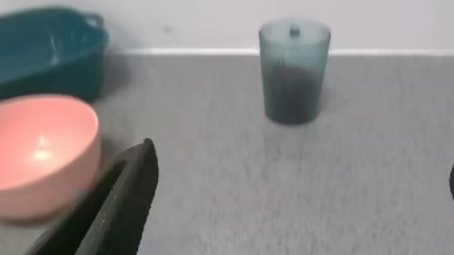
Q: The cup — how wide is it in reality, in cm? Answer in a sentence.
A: Measured across, the cup comes to 8cm.
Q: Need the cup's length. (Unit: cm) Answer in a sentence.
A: A ruler laid along the cup would read about 13cm.
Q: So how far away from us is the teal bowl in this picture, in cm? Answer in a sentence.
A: From where the picture was taken, the teal bowl is about 60cm away.
